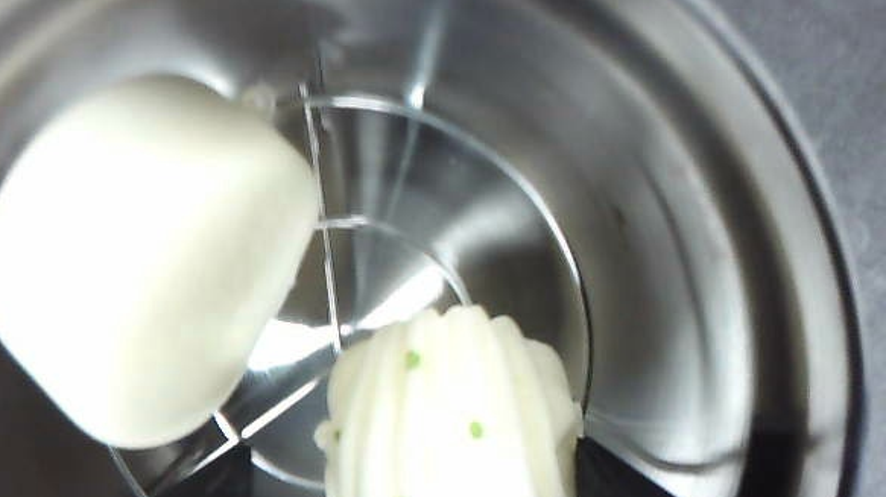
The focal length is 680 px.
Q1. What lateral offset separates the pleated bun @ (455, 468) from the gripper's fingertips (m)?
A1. Right: 0.006m.

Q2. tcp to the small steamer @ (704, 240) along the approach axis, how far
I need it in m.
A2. Roughly 0.056m.

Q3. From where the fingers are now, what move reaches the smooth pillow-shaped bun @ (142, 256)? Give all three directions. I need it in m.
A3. Left: 0.042m, then up: 0.040m, then back: 0.004m.

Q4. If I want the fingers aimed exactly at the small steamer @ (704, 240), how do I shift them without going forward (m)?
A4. Right: 0.070m, then up: 0.025m.

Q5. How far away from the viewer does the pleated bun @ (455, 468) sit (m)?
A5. Roughly 0.119m.

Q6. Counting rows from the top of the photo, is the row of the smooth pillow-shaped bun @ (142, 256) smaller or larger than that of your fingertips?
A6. Smaller.

